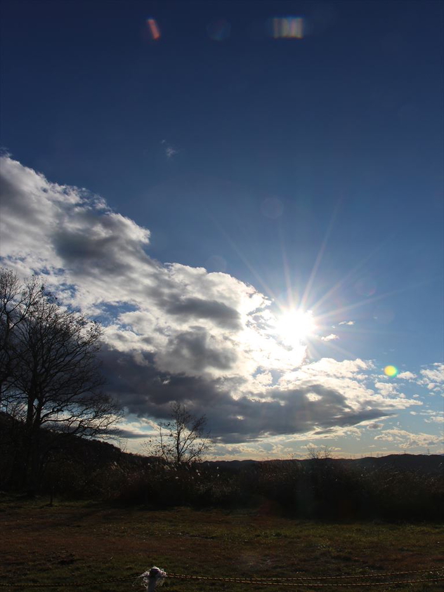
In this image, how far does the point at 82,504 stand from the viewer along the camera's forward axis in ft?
64.6

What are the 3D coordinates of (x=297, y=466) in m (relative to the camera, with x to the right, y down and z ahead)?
(3.38, 7.63, 20.31)

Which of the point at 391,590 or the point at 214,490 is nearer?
the point at 391,590

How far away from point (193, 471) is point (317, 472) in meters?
6.56

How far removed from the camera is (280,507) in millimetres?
18656

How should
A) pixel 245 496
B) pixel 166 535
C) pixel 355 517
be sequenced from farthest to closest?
pixel 245 496
pixel 355 517
pixel 166 535

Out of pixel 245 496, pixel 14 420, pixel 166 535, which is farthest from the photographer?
pixel 14 420

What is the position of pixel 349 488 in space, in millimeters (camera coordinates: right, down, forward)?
(5105, 7740, 18156)

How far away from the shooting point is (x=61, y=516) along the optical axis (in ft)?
52.3

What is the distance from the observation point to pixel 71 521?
14859 millimetres

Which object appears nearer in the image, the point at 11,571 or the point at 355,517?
the point at 11,571

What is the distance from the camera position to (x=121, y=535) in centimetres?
1220

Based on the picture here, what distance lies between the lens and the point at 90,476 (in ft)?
79.8

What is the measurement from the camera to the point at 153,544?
10641 millimetres

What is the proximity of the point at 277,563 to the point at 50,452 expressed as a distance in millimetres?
20629

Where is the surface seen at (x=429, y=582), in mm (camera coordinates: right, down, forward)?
(3214, 4450, 7020)

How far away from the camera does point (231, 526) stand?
14141 mm

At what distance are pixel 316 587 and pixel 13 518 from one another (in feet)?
40.1

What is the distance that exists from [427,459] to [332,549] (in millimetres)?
17268

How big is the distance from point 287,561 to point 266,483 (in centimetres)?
1163

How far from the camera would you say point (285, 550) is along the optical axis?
33.6 ft

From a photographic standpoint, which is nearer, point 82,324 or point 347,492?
point 347,492

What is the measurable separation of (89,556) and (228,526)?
6560 millimetres
